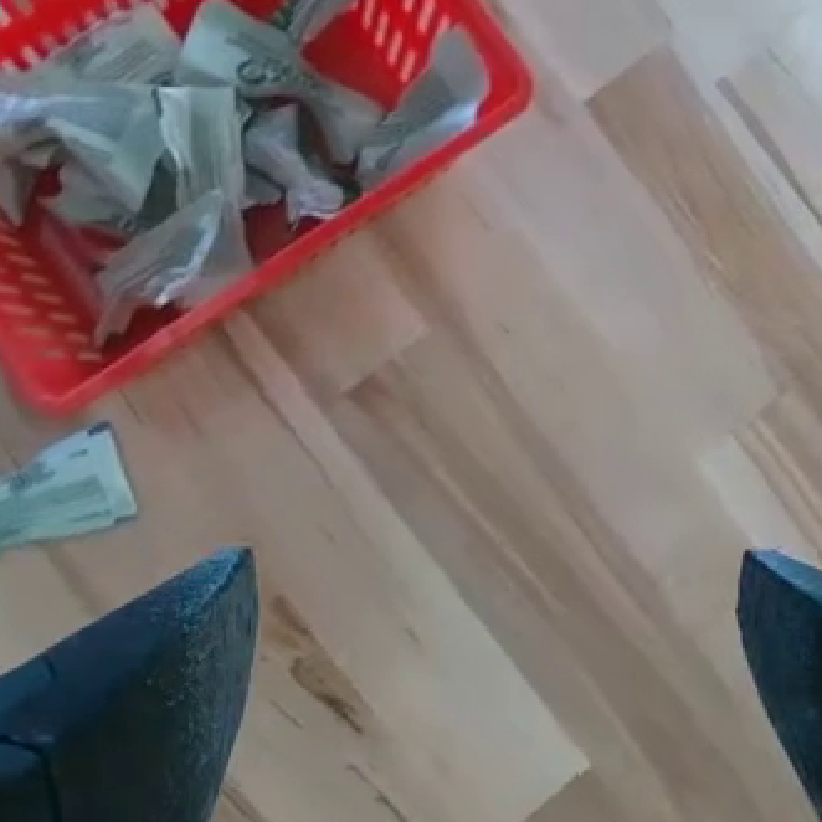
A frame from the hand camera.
Input: To line the hand up with the basket seen at (160, 127), how far left or right, and how far up or down? Measure in centimeters.
Output: Left: 8.8 cm, up: 5.9 cm.
Input: Need depth of the basket seen at (160, 127) from the camera. Measure in centimeters.
Output: About 22.7 cm.
